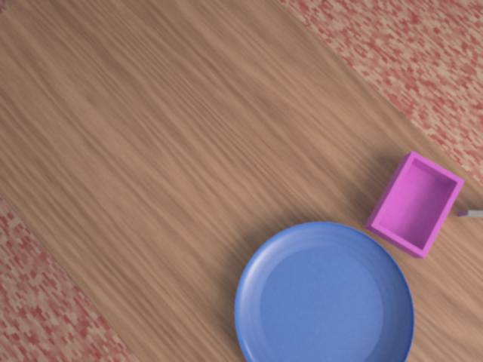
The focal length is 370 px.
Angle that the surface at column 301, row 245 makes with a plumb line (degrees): 76
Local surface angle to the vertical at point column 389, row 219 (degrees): 90
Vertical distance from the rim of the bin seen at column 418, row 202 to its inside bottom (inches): 1
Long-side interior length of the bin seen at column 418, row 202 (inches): 5
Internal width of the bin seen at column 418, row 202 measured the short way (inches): 3
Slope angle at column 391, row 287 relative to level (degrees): 20
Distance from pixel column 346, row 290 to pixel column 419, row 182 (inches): 8
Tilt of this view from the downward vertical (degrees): 12
